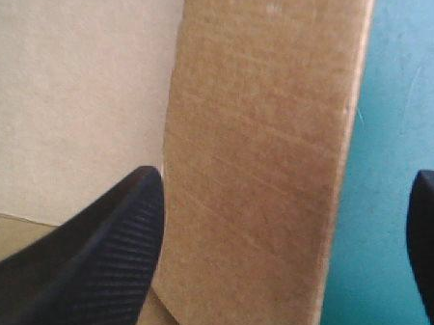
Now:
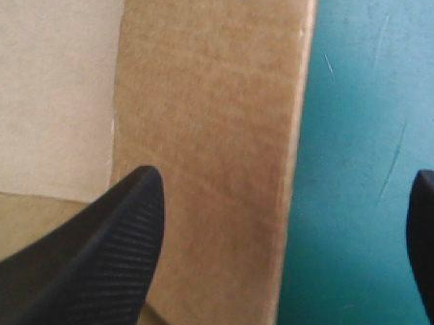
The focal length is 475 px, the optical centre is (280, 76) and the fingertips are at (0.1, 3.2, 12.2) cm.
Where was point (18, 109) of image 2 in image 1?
[62, 146]
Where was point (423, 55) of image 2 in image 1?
out of view
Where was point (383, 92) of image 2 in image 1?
[412, 142]
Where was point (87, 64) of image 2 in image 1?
[135, 108]
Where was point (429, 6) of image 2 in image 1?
out of view
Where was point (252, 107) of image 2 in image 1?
[295, 173]
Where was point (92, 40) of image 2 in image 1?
[140, 87]
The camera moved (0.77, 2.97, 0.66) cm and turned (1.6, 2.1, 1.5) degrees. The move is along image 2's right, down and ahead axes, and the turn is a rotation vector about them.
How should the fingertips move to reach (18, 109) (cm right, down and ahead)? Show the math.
In image 1: (62, 146)
Lens distortion: small
Corrected for the turn = (62, 146) rotated by (-1.6, -2.1, -1.5) degrees = (42, 167)
Parallax in y = 167 - 109 = 58 px
Pixels from centre = 167 - 76 = 91 px
Depth = (focal length * move down - pixels from centre * move ahead) / parallax = (475 * 2.97 - 91 * 0.66) / 58 = (1410.75 - 60.06) / 58 = 1350.69 / 58 = 23.3 cm
Right of the camera ≈ -12.7 cm
Down from the camera ≈ 1.6 cm
From the fingertips = (right, down, depth) - fingertips = (-12.7, 1.6, 23.3) - (0.1, 3.2, 12.2) = (-12.8, -1.6, 11.1) cm
Is that point where the fingertips would close? no
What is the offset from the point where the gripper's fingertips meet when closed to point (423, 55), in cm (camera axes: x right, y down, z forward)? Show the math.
In image 1: out of view, so can't triangulate
Estimated depth ≈ 22.9 cm
Right of the camera = (x - centre x) * depth / focal length = (423 - 280) * 22.9 / 475 = 6.9 cm
Down from the camera = (y - centre y) * depth / focal length = (55 - 76) * 22.9 / 475 = -1.0 cm
From the fingertips = (right, down, depth) - fingertips = (6.9, -1.0, 22.9) - (0.1, 3.2, 12.2) = (6.8, -4.2, 10.7) cm
Is that point where the fingertips would close? no
